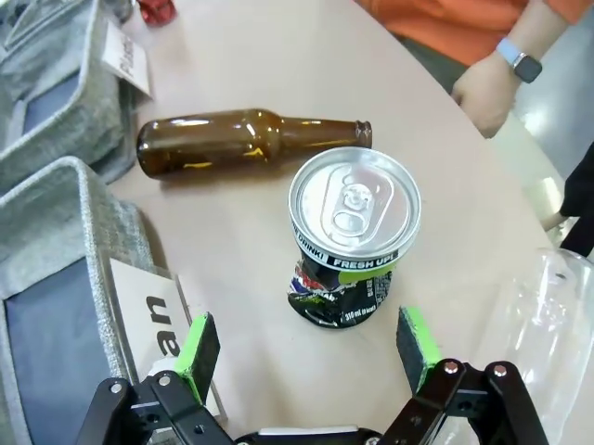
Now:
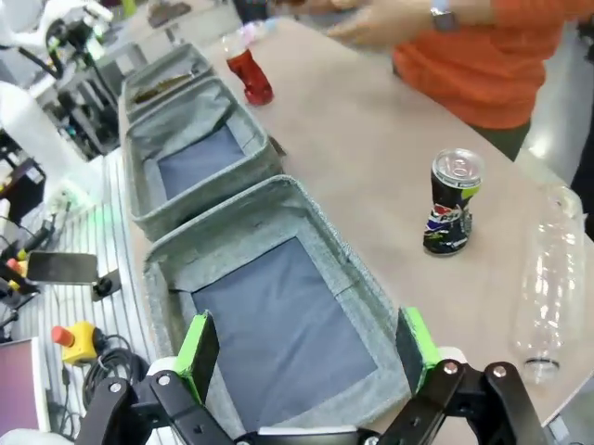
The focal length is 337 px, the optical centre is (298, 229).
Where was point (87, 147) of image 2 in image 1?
hidden
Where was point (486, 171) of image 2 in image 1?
[454, 173]
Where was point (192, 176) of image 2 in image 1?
hidden
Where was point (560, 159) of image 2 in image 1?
[556, 140]
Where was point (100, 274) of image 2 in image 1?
out of view
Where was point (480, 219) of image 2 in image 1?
[418, 263]
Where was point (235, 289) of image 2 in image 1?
[39, 307]
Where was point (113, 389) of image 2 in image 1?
on the gripper
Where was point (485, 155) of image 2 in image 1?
[460, 142]
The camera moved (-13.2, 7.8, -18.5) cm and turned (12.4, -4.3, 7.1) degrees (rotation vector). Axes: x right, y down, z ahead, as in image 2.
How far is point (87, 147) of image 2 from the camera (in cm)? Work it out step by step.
Match in image 1: hidden, so can't triangulate
Depth by eye ≈ 213.9 cm
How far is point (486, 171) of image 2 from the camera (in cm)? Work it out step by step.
Match in image 1: (454, 173)
Lens distortion: too large to triangulate
Depth by eye ≈ 45.2 cm
